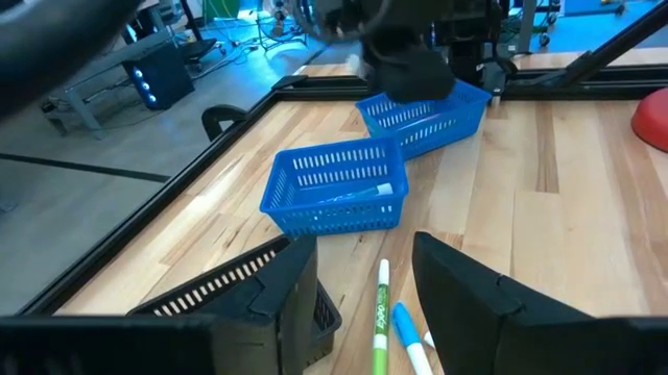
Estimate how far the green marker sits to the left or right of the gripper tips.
2.6 centimetres right.
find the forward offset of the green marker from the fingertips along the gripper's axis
11.9 centimetres.
